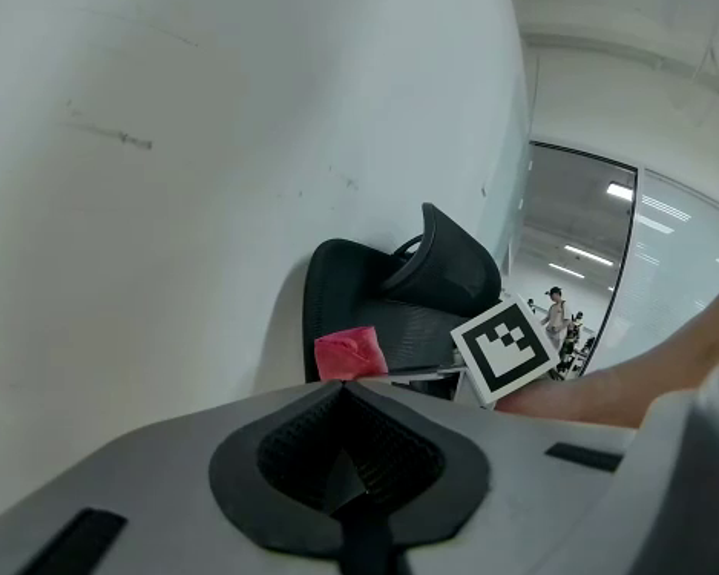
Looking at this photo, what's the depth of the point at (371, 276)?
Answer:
38.9 centimeters
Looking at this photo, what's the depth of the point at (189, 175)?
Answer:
17.1 centimeters
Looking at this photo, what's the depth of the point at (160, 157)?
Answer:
14.4 centimeters
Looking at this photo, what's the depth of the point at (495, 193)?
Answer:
105.5 centimeters
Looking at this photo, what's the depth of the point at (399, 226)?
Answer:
47.6 centimeters
